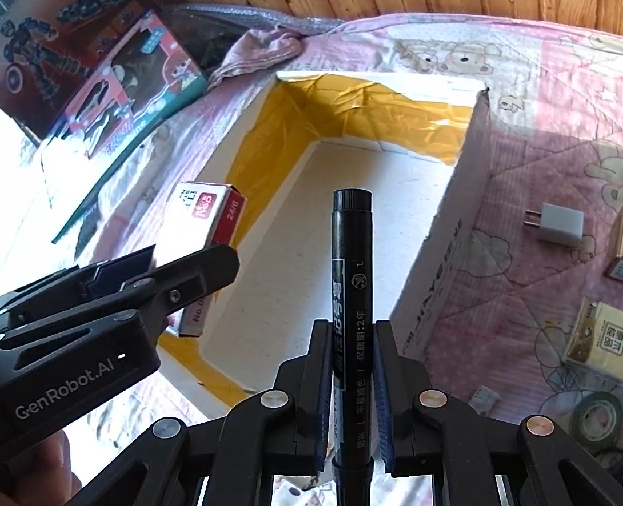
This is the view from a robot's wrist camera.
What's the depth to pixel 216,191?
15.4 cm
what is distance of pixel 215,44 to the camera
65.3 cm
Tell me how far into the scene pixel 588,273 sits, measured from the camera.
23.7 cm
